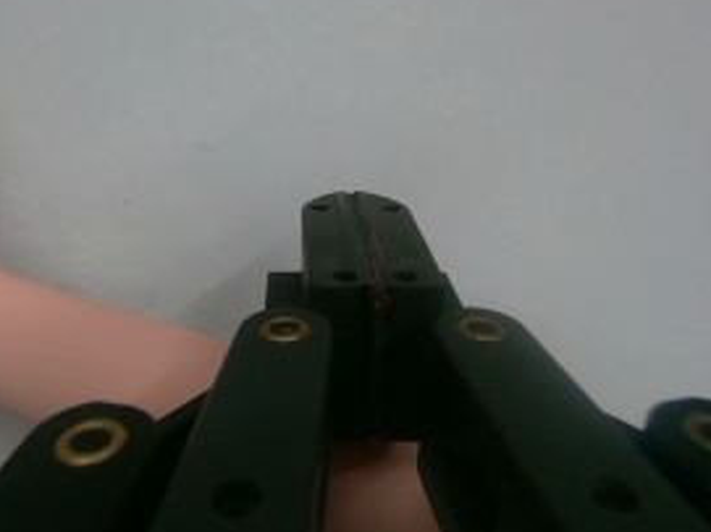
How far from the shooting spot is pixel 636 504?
0.052 metres

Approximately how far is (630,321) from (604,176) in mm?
41

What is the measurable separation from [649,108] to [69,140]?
15.8cm

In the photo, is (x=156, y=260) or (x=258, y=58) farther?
(x=258, y=58)

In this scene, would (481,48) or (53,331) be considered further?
(481,48)

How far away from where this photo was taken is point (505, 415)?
6.3cm

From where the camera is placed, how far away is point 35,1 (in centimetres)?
15.2

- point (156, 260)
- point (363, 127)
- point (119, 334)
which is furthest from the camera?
point (363, 127)

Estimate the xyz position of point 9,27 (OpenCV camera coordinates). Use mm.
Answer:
(-92, -63, 146)

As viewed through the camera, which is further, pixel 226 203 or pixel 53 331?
pixel 226 203

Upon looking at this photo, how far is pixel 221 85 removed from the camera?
0.149 meters

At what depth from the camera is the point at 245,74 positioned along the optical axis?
0.496ft

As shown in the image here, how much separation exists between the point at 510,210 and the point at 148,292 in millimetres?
89

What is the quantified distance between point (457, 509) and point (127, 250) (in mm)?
89

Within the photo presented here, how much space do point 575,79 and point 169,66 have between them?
115 millimetres

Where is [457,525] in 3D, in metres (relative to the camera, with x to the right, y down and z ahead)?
(0.013, 0.034, 0.074)

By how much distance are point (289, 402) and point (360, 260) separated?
3.3cm

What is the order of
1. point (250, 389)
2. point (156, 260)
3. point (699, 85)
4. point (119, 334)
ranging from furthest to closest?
point (699, 85) → point (156, 260) → point (119, 334) → point (250, 389)

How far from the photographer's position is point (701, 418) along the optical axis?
0.213 feet

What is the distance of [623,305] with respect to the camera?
138 mm

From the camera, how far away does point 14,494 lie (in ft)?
0.170

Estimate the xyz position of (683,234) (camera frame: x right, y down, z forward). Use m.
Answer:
(0.084, -0.008, 0.151)

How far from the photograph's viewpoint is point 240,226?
0.431 ft
